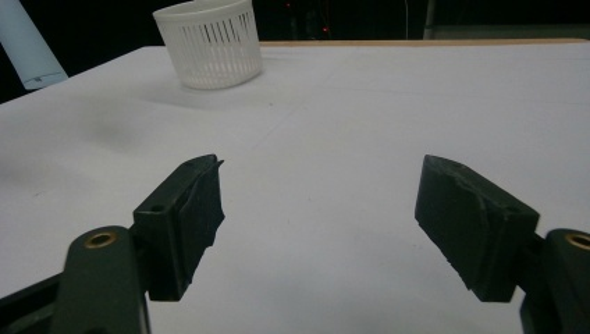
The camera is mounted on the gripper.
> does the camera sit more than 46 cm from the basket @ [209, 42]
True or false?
False.
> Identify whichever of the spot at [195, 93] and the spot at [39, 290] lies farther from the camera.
spot at [195, 93]
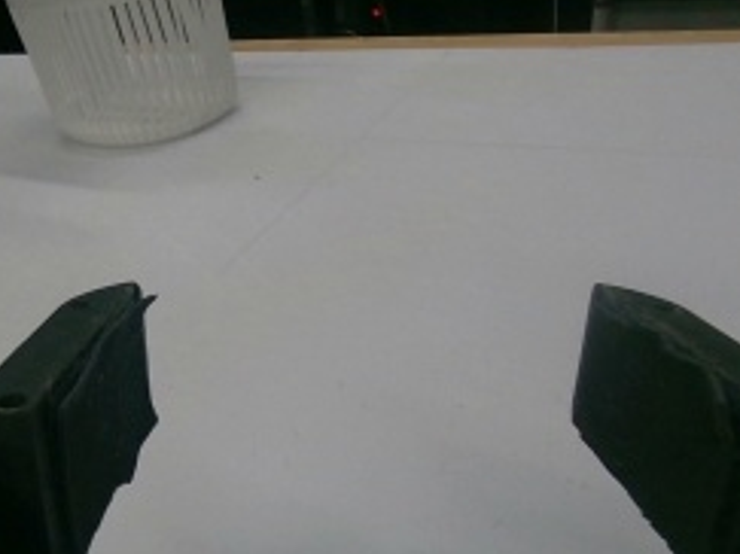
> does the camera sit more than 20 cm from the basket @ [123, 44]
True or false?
True.
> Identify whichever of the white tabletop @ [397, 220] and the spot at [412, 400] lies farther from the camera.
white tabletop @ [397, 220]
